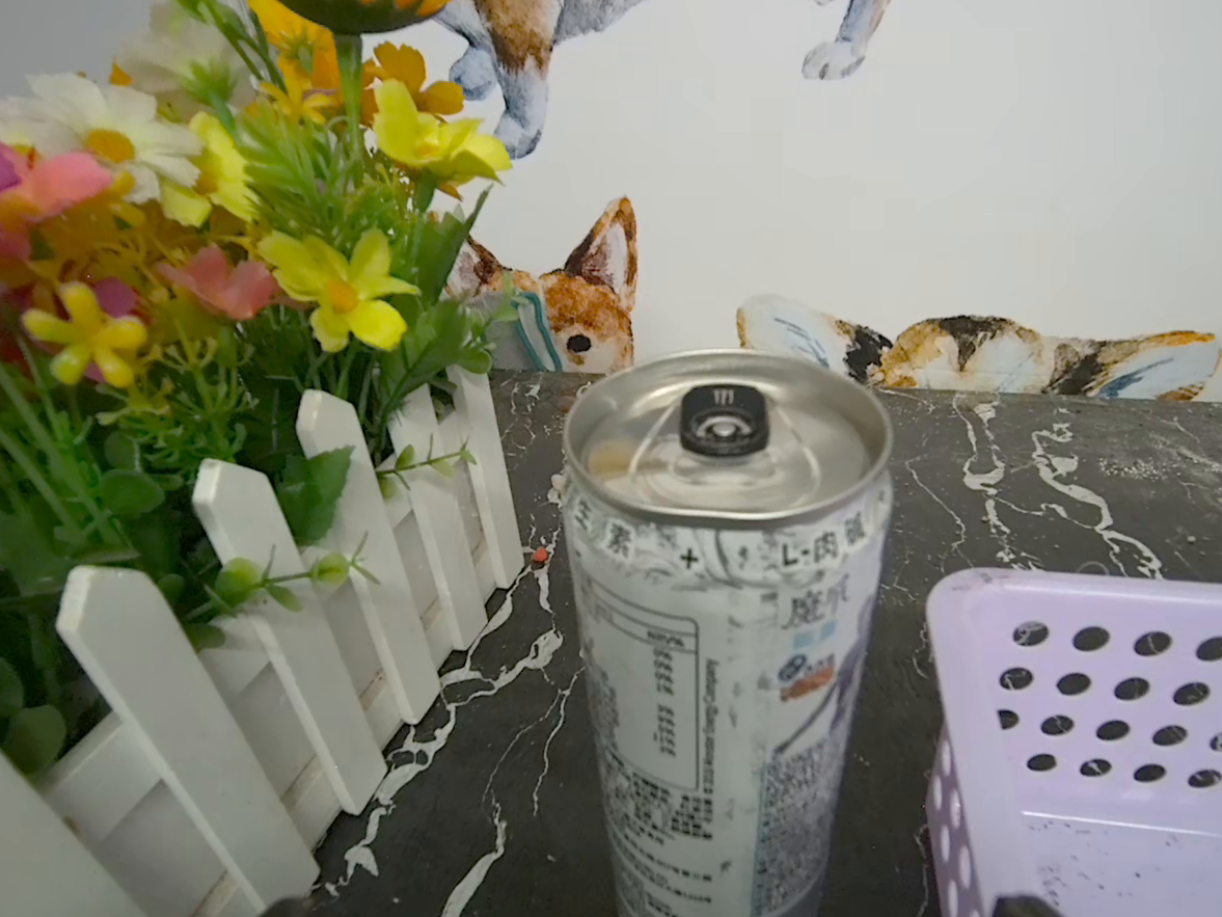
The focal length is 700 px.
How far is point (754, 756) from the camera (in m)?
0.12
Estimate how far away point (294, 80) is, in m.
0.16
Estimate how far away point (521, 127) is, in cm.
43.0
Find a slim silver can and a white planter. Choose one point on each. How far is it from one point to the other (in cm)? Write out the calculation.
Slim silver can: at (729, 487), depth ≈ 10.6 cm
White planter: at (134, 855), depth ≈ 15.9 cm
Difference across the image ≈ 15.1 cm
Depth difference = 15.9 - 10.6 = 5.3 cm
Total distance = √(difference across the image² + depth difference²) = √(15.1² + 5.3²) = 16.0 cm
